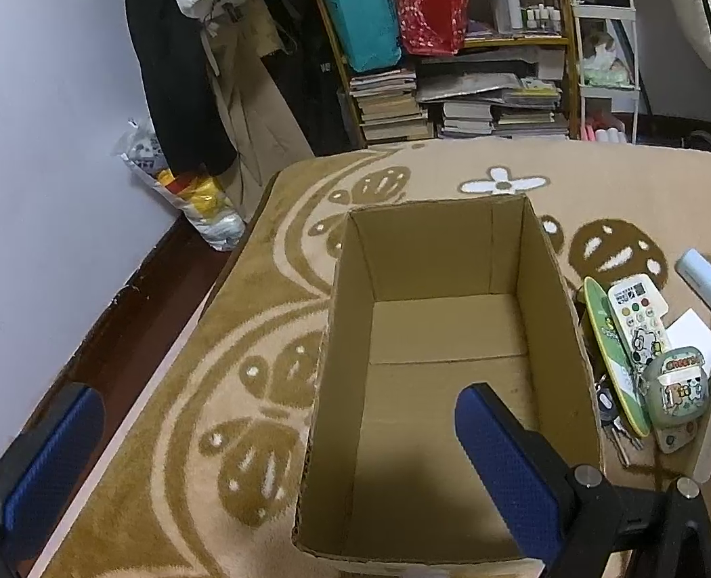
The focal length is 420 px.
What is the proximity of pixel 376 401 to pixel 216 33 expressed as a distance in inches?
38.65

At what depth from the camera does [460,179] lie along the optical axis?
519 mm

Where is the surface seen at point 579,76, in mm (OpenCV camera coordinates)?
(657, -565, 941)

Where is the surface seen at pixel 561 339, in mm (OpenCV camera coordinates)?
(129, 32, 238)

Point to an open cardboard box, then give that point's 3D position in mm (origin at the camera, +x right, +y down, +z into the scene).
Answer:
[449,339], at (81, 43, 351)

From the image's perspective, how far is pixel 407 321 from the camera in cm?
37.4

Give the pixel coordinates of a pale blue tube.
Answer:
[709,282]

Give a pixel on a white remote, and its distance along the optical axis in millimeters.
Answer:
(638, 309), 291 millimeters

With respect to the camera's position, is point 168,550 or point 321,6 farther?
point 321,6

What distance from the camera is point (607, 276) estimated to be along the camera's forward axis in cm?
36.3

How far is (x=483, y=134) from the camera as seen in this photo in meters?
1.160

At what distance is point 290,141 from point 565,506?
47.13 inches

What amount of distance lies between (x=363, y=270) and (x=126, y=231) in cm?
103.0

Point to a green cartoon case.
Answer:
[677, 390]

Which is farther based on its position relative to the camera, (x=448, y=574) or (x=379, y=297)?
(x=379, y=297)

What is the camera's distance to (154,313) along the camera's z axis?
3.819 feet

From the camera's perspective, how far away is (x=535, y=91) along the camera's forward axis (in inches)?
41.14

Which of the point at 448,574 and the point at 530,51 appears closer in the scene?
the point at 448,574

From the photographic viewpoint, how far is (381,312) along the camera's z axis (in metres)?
0.386

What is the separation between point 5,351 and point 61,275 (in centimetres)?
26.2

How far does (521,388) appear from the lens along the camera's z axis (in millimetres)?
305
